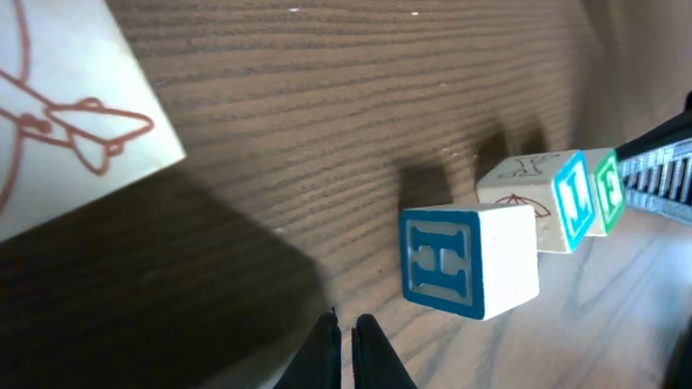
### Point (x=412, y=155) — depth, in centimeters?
12.9

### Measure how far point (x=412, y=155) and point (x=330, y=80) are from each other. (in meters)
0.039

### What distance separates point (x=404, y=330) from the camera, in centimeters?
12.4

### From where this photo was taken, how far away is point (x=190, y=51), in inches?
3.3

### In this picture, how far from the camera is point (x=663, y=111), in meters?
0.340

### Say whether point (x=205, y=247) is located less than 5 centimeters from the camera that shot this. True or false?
False

